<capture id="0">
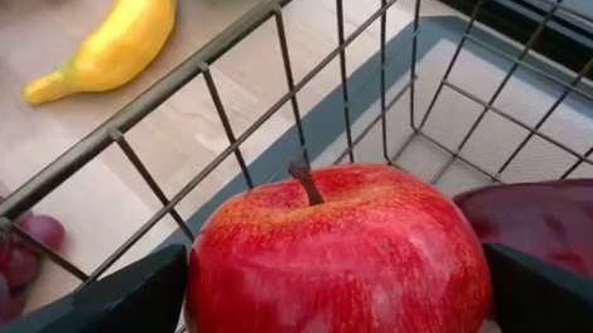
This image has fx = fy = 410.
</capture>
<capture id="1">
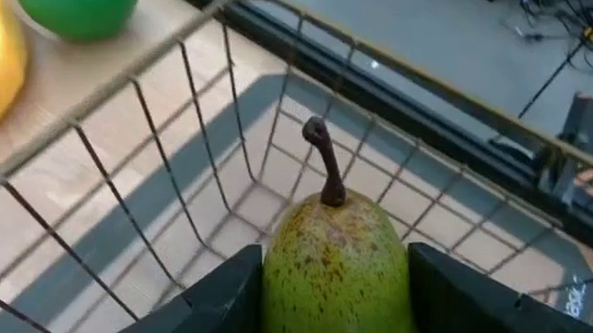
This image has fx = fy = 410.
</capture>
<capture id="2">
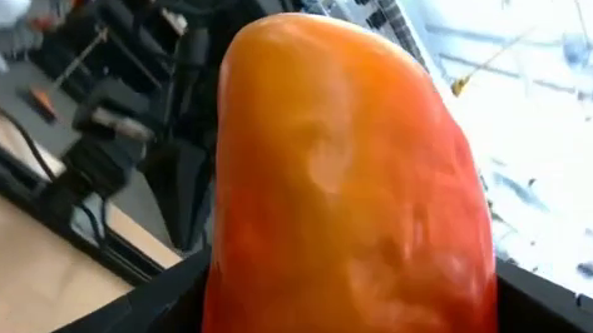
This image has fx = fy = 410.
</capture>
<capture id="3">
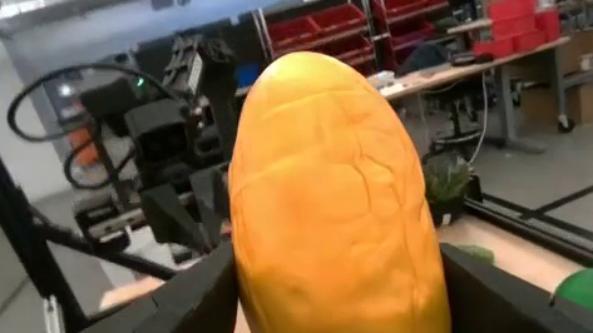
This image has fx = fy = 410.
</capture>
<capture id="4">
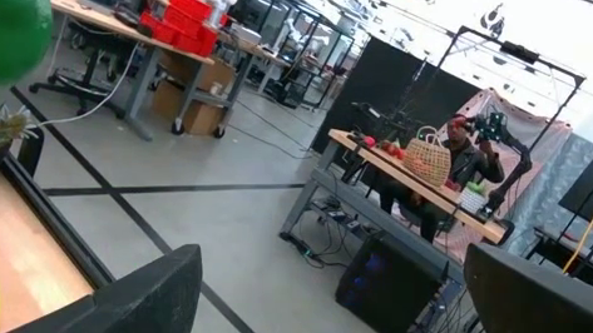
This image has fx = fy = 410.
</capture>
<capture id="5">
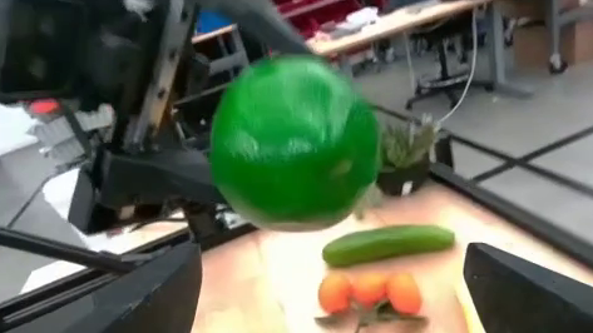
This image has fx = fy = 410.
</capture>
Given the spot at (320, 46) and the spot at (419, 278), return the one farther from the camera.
spot at (320, 46)
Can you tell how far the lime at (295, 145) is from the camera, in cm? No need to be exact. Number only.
12
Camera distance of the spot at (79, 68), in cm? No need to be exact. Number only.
18
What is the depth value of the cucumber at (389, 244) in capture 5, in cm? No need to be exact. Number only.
49
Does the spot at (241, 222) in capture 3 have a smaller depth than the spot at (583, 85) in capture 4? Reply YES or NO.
YES
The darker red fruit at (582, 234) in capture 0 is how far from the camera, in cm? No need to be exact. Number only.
14
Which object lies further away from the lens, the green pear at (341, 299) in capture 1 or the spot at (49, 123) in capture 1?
spot at (49, 123) in capture 1
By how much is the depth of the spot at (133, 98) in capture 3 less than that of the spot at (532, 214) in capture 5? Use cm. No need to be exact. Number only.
9
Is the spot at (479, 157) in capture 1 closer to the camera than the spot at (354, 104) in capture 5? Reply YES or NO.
NO
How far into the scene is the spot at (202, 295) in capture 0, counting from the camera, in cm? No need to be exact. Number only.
9
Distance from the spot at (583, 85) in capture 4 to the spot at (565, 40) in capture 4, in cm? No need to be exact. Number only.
85
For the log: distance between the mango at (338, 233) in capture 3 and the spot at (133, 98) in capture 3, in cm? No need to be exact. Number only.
35
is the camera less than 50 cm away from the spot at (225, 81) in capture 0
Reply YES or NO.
YES
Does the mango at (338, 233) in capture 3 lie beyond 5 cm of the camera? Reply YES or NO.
YES
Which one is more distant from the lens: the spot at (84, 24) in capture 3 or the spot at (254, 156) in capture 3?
spot at (84, 24) in capture 3
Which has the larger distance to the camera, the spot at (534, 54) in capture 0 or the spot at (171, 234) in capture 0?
spot at (534, 54) in capture 0
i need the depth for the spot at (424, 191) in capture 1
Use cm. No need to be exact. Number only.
30
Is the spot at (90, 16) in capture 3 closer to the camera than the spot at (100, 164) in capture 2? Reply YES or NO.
NO
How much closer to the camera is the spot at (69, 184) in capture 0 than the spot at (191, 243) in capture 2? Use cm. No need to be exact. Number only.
7
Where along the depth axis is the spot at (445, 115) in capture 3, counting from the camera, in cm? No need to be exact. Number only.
378
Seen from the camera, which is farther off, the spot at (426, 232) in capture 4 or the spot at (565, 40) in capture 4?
spot at (565, 40) in capture 4
